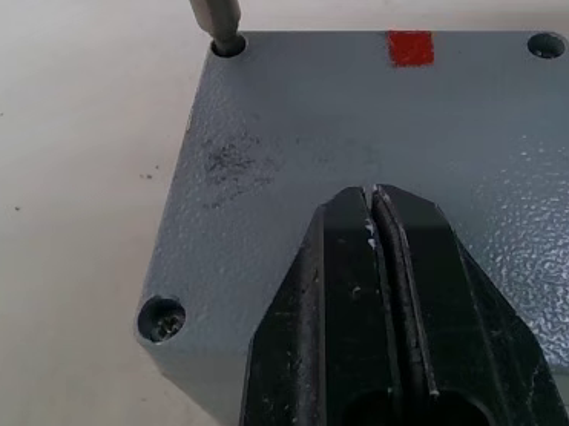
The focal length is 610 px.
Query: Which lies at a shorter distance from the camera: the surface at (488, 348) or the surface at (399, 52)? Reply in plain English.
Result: Closer: the surface at (488, 348)
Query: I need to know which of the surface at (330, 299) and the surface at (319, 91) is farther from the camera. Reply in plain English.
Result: The surface at (319, 91) is further away.
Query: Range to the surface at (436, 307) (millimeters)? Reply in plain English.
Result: The surface at (436, 307) sits about 67 mm away.
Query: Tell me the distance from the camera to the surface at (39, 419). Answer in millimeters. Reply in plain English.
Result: Its depth is about 148 mm.
